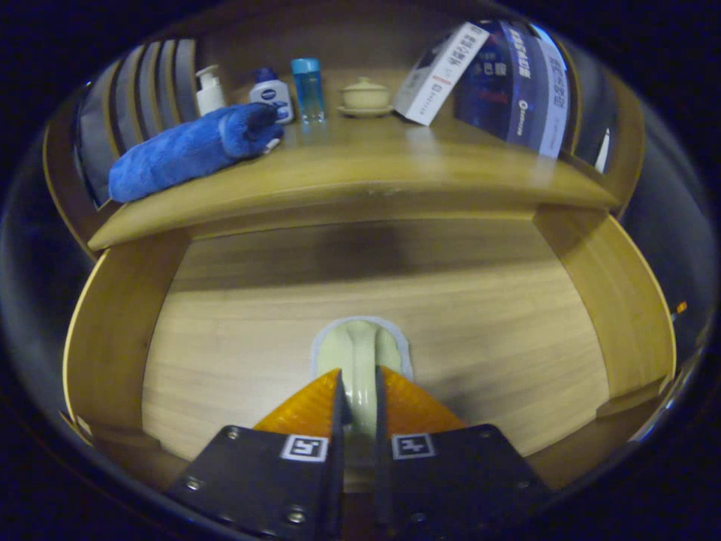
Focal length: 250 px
the spot at pixel (452,165) z-depth: 16.0 centimetres
the spot at pixel (206,149) observed depth: 14.1 centimetres
distance from camera to the spot at pixel (208,434): 12.1 centimetres
extra camera distance the spot at pixel (475,234) compared to the spot at pixel (435,181): 12.8 centimetres
the spot at pixel (552,318) observed depth: 18.7 centimetres
estimated 3D distance, the spot at pixel (208,434) to the spot at pixel (452,165): 30.7 centimetres
